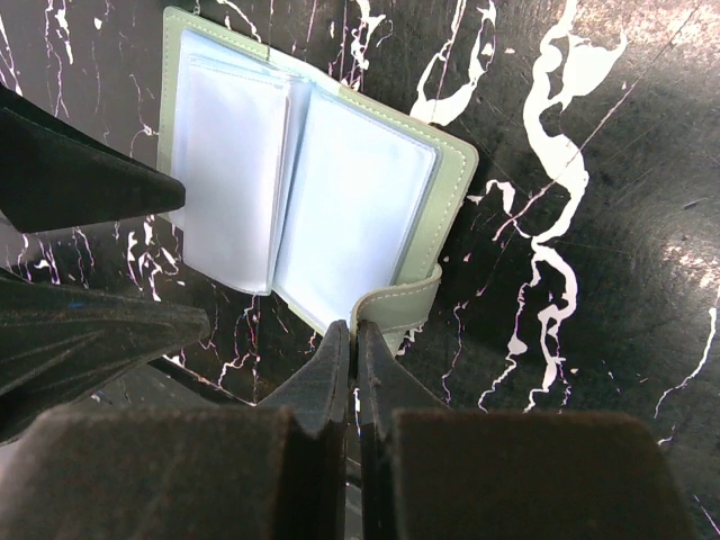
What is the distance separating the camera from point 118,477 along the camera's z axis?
0.099 ft

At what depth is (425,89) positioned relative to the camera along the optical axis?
0.156 metres

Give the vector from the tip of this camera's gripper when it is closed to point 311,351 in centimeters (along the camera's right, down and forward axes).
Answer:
(-2.4, 2.0, 7.7)

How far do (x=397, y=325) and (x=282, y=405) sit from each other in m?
0.084

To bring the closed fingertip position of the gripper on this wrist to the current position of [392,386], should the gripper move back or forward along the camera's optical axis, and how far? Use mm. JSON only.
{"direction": "back", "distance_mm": 58}

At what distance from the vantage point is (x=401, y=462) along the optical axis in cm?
3.2

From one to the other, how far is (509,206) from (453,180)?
0.071 feet

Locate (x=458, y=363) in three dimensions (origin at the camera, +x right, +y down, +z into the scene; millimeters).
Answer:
(41, 38, 185)

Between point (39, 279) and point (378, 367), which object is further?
point (39, 279)

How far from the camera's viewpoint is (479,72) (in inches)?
5.71

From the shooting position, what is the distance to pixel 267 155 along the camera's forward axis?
0.181 m

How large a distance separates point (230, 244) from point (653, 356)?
0.578 feet

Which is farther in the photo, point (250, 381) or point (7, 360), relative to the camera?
point (250, 381)

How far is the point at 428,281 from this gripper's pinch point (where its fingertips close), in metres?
0.033

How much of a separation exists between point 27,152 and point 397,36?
15.1 cm

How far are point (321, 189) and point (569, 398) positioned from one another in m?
0.126

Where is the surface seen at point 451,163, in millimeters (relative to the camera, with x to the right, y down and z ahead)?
(31, -38, 152)

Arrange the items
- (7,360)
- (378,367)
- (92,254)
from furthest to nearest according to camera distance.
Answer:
(92,254) → (7,360) → (378,367)

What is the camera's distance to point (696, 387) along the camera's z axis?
0.144 m

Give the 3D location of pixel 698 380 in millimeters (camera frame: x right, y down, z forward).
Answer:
(111, 35, 143)

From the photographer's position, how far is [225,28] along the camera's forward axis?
18.6 centimetres

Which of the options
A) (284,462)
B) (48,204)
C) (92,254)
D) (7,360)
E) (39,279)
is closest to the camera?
(284,462)

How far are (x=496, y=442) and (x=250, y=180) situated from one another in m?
0.175

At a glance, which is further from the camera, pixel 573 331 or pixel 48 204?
pixel 48 204

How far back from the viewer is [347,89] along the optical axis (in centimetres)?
16.4

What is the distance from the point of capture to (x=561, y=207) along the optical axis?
146 mm

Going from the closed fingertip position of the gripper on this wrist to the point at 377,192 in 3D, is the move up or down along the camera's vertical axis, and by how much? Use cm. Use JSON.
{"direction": "up", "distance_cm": 5.0}
